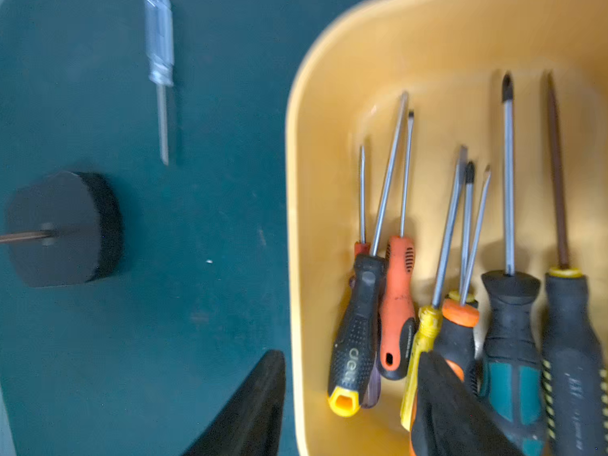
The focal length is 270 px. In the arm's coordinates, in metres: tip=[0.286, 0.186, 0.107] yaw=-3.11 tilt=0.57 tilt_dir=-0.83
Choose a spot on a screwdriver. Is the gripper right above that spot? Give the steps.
Screwdriver: pixel (571, 349)
Where the gripper would land: (397, 298)
Error right in the picture ≈ 0.088 m
Error up in the picture ≈ -0.013 m
Picture right, in the arm's axes = (cos(yaw), sin(yaw)) = (cos(-3.11), sin(-3.11)) = (-1.000, -0.032)
Picture up, in the arm's axes = (-sin(yaw), cos(yaw)) = (0.032, -1.000)
Move = error right × picture right + error up × picture up = 0.088 × (-1.000, -0.032) + (-0.013) × (0.032, -1.000) = (-0.088, 0.010) m
Target = tip + move = (0.286, 0.186) + (-0.088, 0.010) = (0.198, 0.196) m
Distance to move = √((-0.088)² + 0.010²) = 0.089 m
Lined up (within 0.02 m)? 0.089 ≥ 0.02, so no
